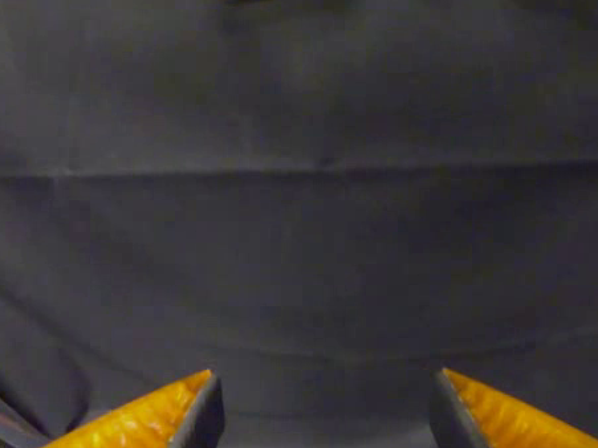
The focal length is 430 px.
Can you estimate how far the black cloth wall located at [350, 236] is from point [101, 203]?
27.6 cm
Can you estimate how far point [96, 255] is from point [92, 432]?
44.5 cm
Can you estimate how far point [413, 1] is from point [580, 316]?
45.4 cm
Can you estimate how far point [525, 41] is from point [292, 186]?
24.5 cm
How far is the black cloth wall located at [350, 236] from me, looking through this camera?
41.1 cm
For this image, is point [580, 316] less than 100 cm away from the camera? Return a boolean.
True
